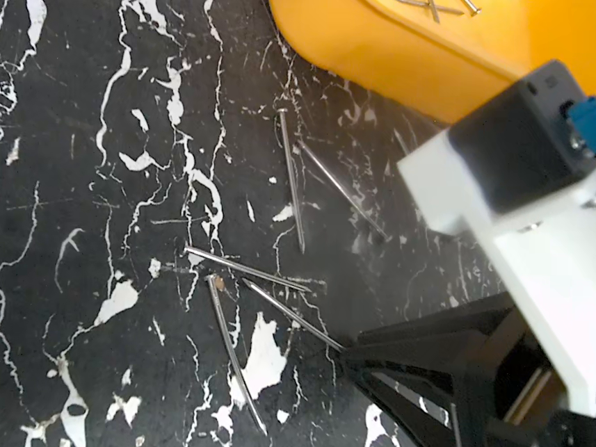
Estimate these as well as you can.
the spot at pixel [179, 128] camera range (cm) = 22.6
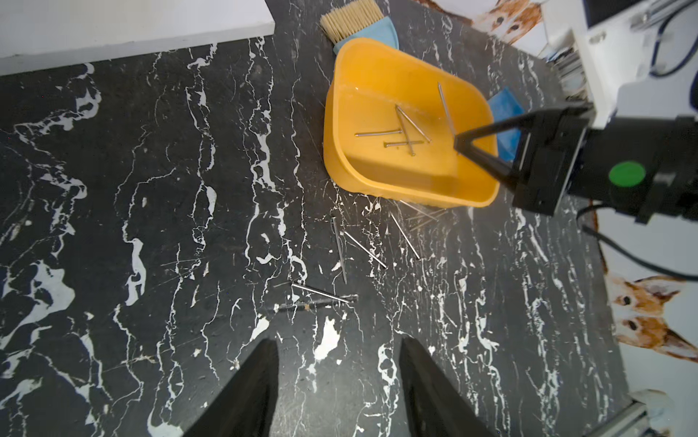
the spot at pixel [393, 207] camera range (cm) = 32.6
